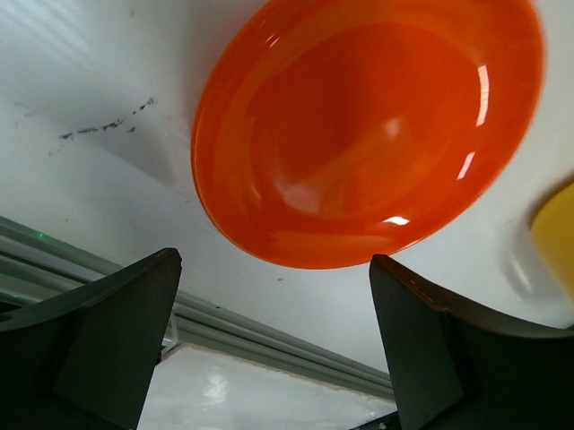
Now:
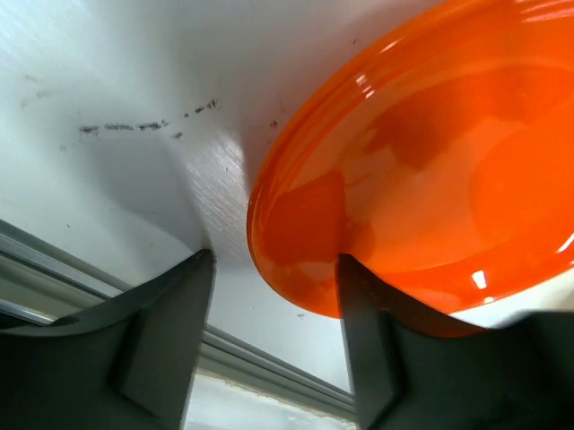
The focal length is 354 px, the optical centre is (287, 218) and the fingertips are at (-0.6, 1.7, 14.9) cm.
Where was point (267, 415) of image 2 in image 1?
[283, 392]
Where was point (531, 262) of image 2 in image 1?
[444, 194]
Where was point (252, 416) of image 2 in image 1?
[270, 395]
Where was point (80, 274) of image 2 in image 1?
[67, 263]
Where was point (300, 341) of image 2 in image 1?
[291, 307]
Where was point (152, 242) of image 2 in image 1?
[135, 224]
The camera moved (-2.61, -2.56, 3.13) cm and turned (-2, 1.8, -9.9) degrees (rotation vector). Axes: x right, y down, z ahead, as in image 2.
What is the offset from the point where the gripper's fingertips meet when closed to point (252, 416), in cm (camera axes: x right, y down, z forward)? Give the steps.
In image 1: (270, 395)
Lens distortion: small
Corrected for the turn = (270, 395) rotated by (2, -1.8, 9.9) degrees = (230, 374)
Disparity in y = 374 - 416 = -42 px
Pixels from centre = 374 - 218 = 156 px
Depth = (focal length × move down - pixels from centre × move ahead) / disparity = (354 × (-2.56) - 156 × 3.13) / (-42) = (-906.24 - 488.28) / (-42) = -1394.52 / (-42) = 33.2 cm
Right of the camera ≈ -3.3 cm
Down from the camera ≈ 18.9 cm
Offset = (right, down, depth) - fingertips = (-3.3, 18.9, 33.2) - (-0.6, 1.7, 14.9) = (-2.7, 17.2, 18.3) cm
Between the fingers? no
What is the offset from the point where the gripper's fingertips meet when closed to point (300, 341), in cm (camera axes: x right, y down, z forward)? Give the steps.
In image 1: (291, 307)
Lens distortion: small
Corrected for the turn = (291, 307) rotated by (2, -1.8, 9.9) degrees = (266, 293)
Disparity in y = 293 - 341 = -48 px
Pixels from centre = 293 - 218 = 75 px
Depth = (focal length × move down - pixels from centre × move ahead) / disparity = (354 × (-2.56) - 75 × 3.13) / (-48) = (-906.24 - 234.75) / (-48) = -1140.99 / (-48) = 23.8 cm
Right of the camera = (x - centre x) × depth / focal length = (300 - 287) × 23.8 / 354 = 0.9 cm
Down from the camera = (y - centre y) × depth / focal length = (341 - 218) × 23.8 / 354 = 8.3 cm
Offset = (right, down, depth) - fingertips = (0.9, 8.3, 23.8) - (-0.6, 1.7, 14.9) = (1.5, 6.6, 8.9) cm
Between the fingers? no
